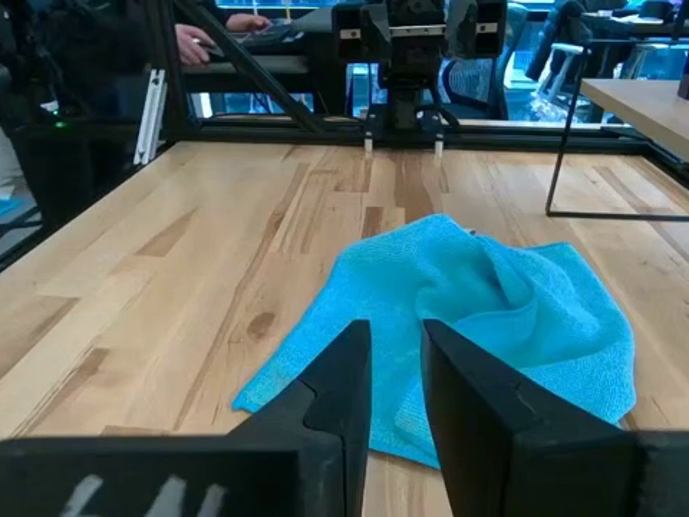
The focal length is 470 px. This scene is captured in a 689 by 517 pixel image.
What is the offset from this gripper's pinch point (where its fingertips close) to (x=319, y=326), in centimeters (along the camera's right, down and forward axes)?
(-3.2, 3.2, 23.8)

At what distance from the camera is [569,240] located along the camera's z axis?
46.4 cm

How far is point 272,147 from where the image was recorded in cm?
72.0

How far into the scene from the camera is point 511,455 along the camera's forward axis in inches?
2.31

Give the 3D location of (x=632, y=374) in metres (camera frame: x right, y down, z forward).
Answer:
(0.177, 0.071, 0.279)

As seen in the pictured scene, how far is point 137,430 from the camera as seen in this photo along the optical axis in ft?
0.89

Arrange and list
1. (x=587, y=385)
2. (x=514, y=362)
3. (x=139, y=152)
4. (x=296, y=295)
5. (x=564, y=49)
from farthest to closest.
(x=564, y=49)
(x=139, y=152)
(x=296, y=295)
(x=514, y=362)
(x=587, y=385)

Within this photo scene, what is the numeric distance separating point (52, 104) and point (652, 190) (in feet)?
2.98

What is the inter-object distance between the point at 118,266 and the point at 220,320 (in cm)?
13.5

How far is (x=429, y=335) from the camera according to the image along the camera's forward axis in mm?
96

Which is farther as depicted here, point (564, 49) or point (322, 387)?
point (564, 49)

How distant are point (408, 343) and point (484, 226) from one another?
216 mm

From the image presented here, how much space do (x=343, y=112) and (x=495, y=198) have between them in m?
0.58

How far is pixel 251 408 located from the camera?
0.28m

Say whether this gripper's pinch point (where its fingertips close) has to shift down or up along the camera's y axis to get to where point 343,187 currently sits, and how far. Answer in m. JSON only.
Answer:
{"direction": "up", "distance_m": 0.108}

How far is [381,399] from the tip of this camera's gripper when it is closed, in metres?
0.19

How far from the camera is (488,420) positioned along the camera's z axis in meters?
0.07

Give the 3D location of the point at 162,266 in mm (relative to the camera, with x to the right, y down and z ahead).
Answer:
(-164, 7, 425)

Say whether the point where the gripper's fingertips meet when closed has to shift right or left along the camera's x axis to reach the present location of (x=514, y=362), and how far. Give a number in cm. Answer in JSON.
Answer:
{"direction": "right", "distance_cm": 9.4}

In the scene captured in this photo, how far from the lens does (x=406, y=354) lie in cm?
31.8

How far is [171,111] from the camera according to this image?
2.393 feet

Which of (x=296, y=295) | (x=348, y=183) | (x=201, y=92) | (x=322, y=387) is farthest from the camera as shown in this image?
(x=201, y=92)

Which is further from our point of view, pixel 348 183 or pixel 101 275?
pixel 348 183

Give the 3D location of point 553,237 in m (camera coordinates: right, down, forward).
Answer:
(0.213, -0.021, 0.467)

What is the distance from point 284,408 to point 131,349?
30.4 cm

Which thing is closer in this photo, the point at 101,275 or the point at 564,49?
the point at 101,275

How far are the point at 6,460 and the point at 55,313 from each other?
38.8cm
